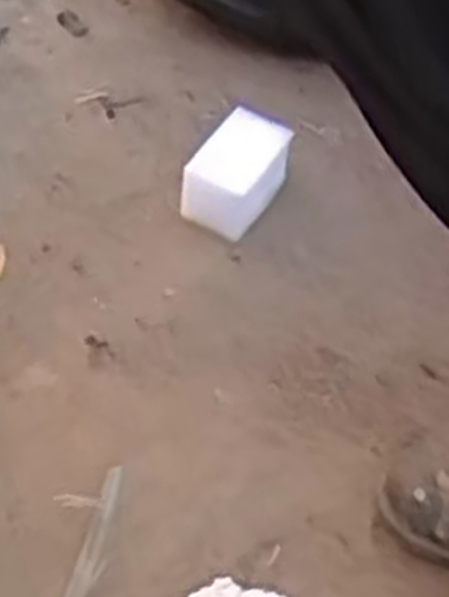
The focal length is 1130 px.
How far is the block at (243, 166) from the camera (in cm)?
81.6
